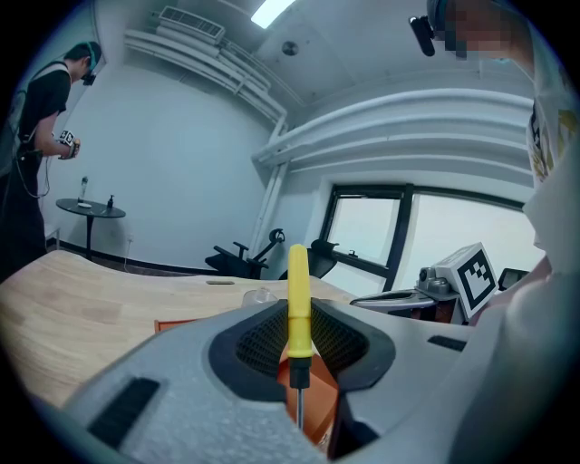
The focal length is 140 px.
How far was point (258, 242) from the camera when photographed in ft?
6.012

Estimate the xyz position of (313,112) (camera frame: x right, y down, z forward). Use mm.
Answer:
(325, -1966, 1816)

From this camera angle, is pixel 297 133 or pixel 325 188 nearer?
pixel 297 133

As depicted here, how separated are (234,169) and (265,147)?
1.901ft

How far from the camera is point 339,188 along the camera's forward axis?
1.686 metres

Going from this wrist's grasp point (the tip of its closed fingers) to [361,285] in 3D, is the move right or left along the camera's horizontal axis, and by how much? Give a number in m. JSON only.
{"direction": "right", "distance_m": 0.694}

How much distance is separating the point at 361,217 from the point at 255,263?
49.35 inches

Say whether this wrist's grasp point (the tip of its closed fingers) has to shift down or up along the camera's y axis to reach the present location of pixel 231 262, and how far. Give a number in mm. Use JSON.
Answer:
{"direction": "down", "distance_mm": 267}

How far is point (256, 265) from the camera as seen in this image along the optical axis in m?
1.337

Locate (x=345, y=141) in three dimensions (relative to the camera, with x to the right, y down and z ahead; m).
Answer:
(0.509, -0.881, 1.142)

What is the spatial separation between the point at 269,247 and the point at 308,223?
525 mm

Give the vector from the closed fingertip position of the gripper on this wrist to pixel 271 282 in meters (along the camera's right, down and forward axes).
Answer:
(-0.120, 0.204, 0.565)

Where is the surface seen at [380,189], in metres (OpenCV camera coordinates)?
(0.937, -0.460, 1.301)

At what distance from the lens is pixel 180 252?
5.074 ft

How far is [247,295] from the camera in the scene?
0.227 m

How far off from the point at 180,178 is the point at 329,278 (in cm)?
224.3

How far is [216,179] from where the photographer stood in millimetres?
1702

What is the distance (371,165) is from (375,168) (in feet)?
0.214

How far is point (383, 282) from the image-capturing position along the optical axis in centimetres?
113.3

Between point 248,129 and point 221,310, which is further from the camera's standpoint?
point 248,129

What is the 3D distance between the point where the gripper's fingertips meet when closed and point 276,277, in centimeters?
170.2

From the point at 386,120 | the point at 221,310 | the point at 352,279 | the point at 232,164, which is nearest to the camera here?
the point at 221,310

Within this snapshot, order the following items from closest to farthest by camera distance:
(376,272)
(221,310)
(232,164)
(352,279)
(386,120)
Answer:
(221,310) → (386,120) → (376,272) → (352,279) → (232,164)

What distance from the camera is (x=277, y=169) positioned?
1922 millimetres

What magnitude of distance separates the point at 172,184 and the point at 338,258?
2230 mm

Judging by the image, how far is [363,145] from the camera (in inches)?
43.57

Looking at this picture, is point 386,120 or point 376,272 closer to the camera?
point 386,120
